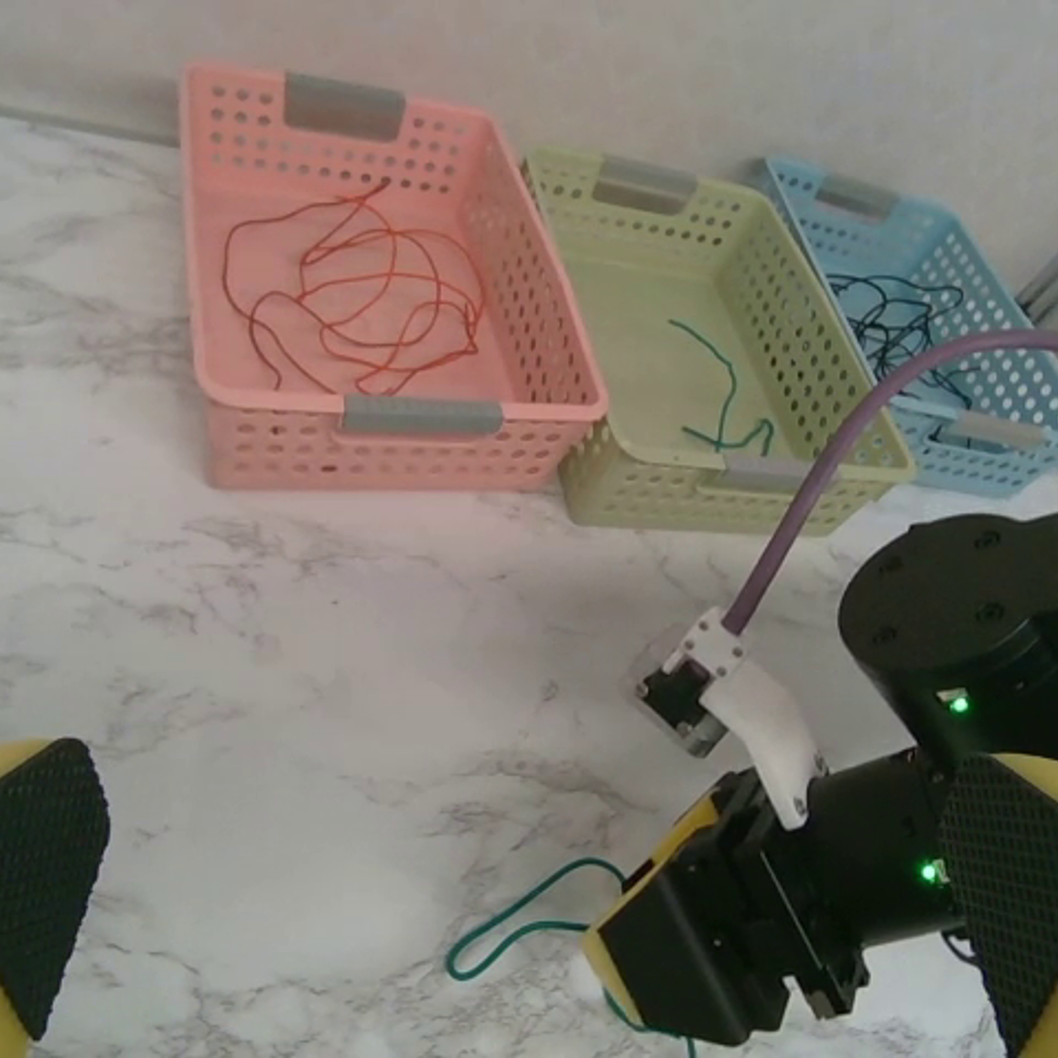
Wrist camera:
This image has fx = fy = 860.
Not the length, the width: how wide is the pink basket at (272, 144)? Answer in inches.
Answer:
Maybe 9.1 inches.
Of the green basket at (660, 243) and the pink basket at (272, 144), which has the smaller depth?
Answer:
It looks like the pink basket is nearer.
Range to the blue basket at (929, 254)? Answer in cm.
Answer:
79.7 centimetres.
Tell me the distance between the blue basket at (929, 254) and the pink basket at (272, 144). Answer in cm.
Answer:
About 59.2 centimetres, straight-line.
